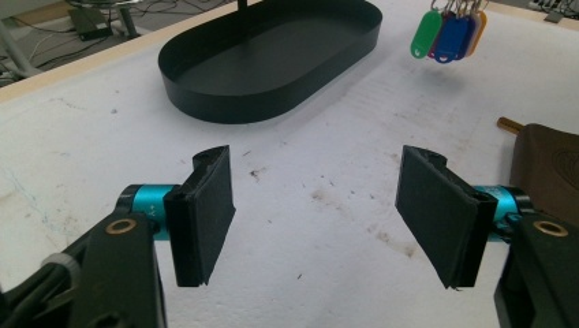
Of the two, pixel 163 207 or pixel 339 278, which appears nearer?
pixel 163 207

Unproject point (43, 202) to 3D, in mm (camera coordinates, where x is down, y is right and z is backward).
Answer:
(28, -169, -202)

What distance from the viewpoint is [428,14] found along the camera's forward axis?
0.289 metres

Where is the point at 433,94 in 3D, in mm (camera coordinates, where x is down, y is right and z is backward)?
(-69, 148, -300)

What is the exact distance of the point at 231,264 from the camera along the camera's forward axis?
17.4cm

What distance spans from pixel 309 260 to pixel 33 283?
0.449ft

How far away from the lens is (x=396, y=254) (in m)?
0.180

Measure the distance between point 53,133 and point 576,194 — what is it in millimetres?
384

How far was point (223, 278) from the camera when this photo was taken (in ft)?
0.552

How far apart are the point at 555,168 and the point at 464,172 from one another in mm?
52

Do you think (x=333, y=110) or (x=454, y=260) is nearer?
(x=454, y=260)

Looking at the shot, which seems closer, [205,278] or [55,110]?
[205,278]

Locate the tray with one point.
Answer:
[273, 88]

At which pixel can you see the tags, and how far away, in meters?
(447, 32), 0.287 meters

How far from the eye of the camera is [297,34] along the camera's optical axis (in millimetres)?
386

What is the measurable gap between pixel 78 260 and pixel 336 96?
0.263 metres

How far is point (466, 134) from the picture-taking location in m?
0.259

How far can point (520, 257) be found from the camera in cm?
6.2

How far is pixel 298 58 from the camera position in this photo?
0.344m
